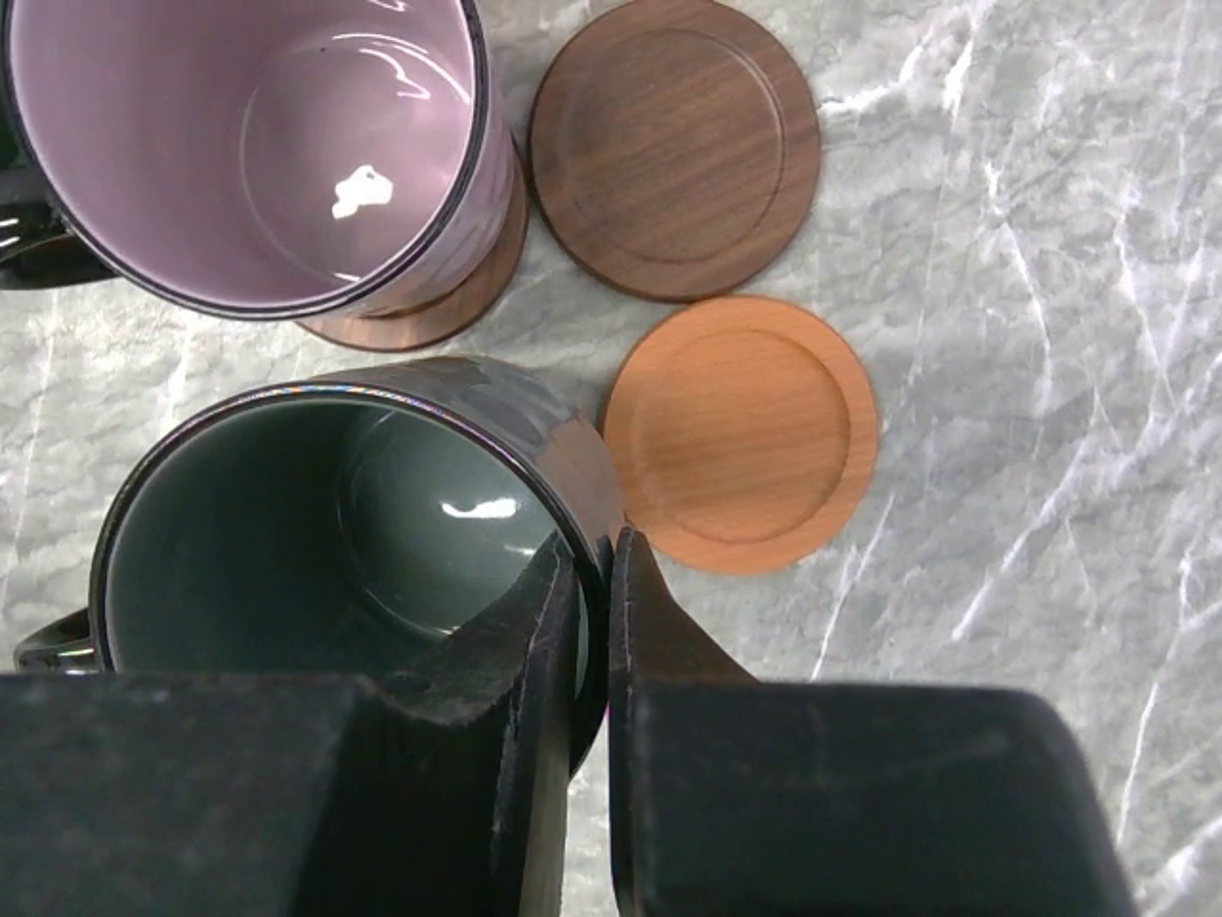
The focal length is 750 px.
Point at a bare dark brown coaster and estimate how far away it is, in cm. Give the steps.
Position in the image: (673, 144)
Edges: (527, 151), (821, 151)
Size in pixels = 821 − 527 = 294 px
Real size ≈ 9.0 cm
Distance = focal length × real size / size in pixels = 750 × 9.0 / 294 = 23.0 cm
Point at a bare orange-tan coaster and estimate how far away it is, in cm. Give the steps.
Position in the image: (741, 430)
Edges: (705, 300), (783, 566)
Size in pixels = √((783 − 705)² + (566 − 300)²) = 277 px
Real size ≈ 8.9 cm
Distance = focal length × real size / size in pixels = 750 × 8.9 / 277 = 24.1 cm
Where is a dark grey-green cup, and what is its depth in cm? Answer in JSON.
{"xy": [325, 526], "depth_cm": 18.3}
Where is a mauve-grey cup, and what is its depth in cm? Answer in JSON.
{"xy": [249, 144], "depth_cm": 21.0}
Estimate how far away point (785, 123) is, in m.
0.228
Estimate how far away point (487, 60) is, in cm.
14.1
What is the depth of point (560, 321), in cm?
24.0
